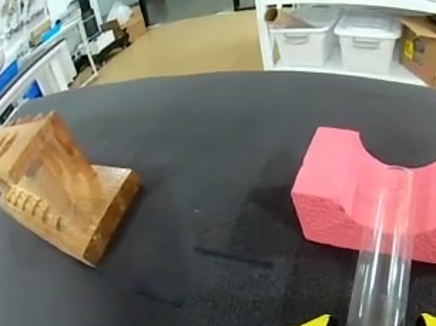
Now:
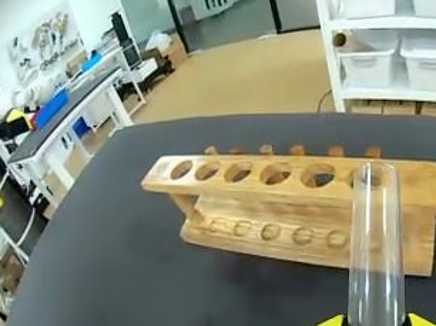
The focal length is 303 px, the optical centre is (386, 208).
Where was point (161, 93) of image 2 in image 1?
[115, 66]
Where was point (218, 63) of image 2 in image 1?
[173, 38]
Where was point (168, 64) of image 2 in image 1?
[126, 37]
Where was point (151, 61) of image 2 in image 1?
[109, 34]
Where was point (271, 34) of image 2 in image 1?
[228, 11]
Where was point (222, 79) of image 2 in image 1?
[172, 54]
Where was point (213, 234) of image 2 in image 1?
[10, 204]
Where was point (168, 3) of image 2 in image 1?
out of view
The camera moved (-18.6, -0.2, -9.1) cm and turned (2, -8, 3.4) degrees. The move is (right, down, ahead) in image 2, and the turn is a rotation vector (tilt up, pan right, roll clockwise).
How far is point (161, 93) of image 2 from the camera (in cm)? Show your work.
Same point in image 1: (115, 66)
Lens distortion: too large to triangulate
Depth by eye ~ 238.3 cm
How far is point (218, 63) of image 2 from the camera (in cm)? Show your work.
Same point in image 1: (173, 38)
Lens distortion: too large to triangulate
Depth by eye ~ 261.2 cm
